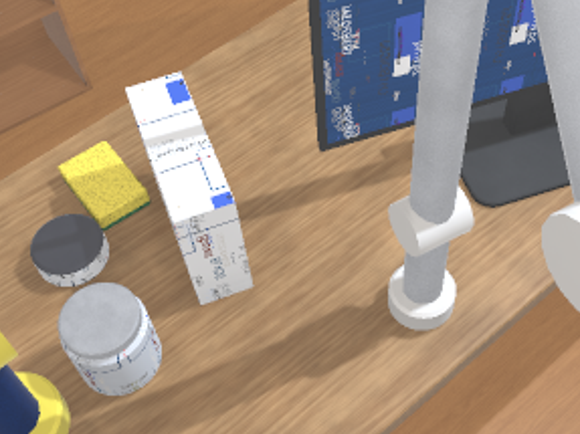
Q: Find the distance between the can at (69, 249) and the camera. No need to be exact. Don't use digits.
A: Ninety-five centimetres.
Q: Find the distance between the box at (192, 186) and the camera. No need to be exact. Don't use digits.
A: Eighty-three centimetres.
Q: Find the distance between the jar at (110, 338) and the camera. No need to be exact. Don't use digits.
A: Eighty-one centimetres.
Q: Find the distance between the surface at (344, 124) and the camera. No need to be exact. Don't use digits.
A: Ninety centimetres.
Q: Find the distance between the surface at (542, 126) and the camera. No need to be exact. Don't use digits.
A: One hundred four centimetres.
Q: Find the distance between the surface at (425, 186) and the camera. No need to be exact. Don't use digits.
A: Seventy-one centimetres.
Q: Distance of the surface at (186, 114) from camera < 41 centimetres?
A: No.
